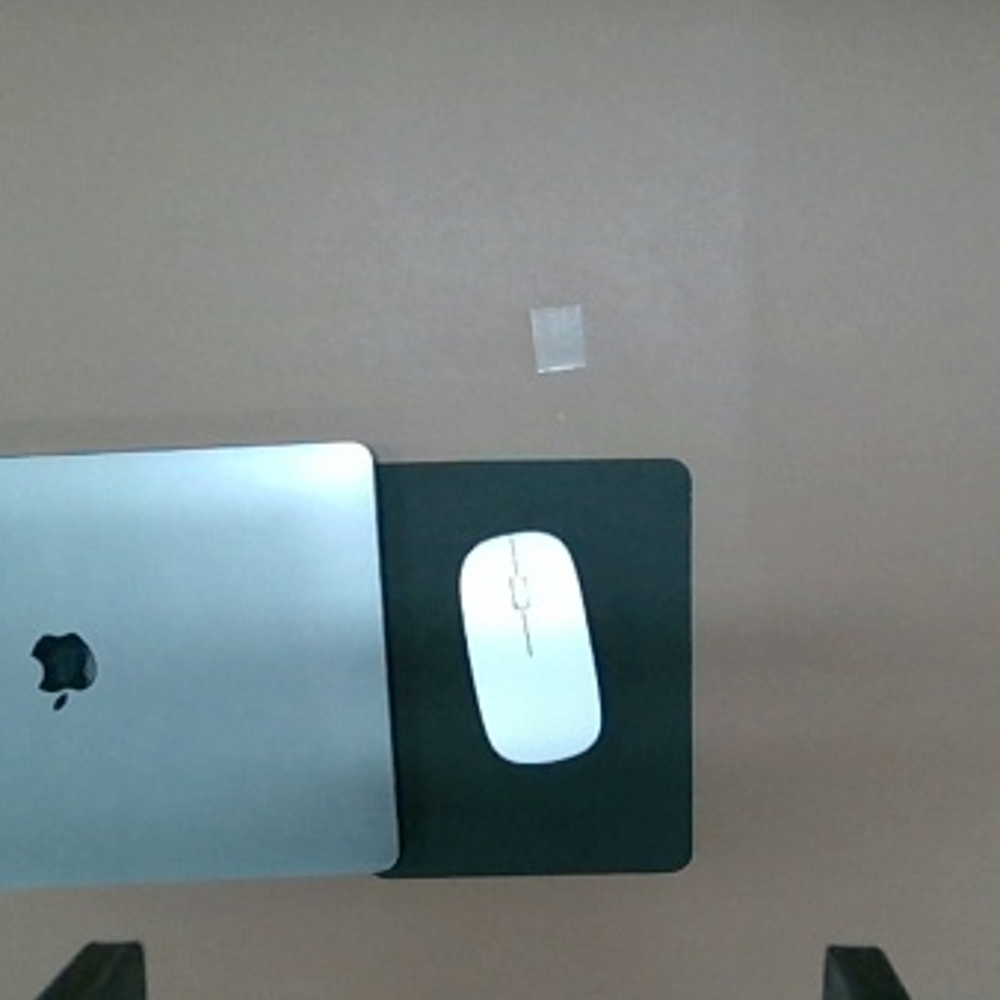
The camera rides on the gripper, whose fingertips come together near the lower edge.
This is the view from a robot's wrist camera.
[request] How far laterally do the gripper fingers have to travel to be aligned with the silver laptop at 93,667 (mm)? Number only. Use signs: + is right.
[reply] -213
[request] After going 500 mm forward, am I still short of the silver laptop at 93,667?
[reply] No
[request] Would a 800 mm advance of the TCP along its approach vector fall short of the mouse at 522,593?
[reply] No
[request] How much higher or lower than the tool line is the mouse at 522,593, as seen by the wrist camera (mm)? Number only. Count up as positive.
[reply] +4
